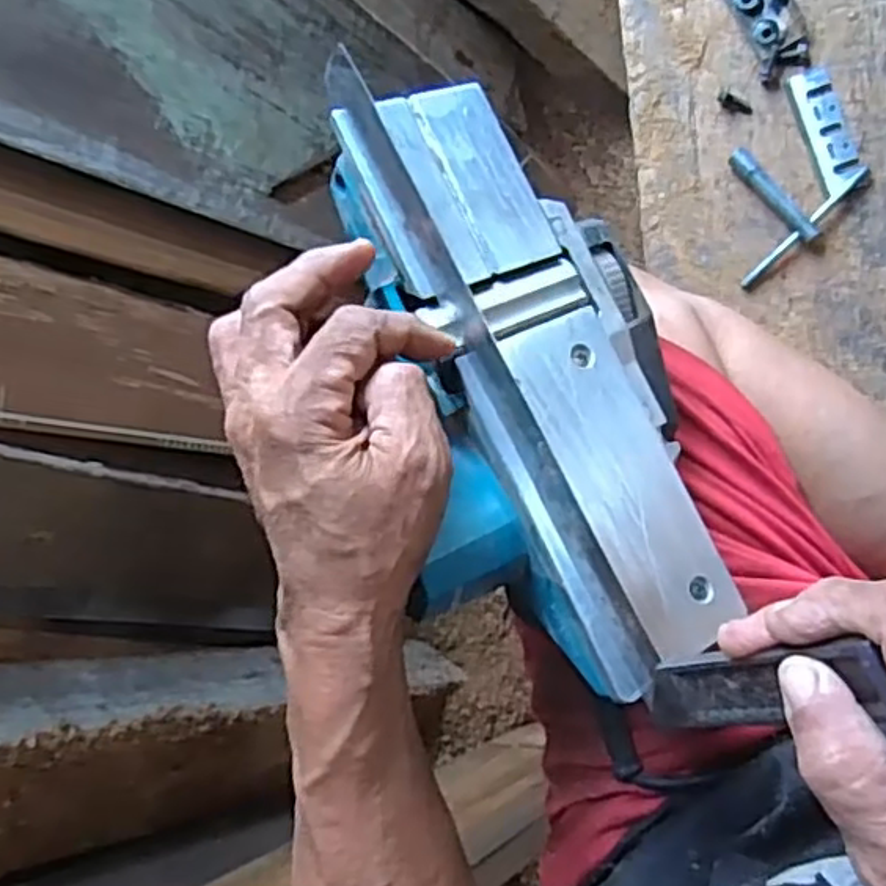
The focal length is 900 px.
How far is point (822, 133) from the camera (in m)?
0.58
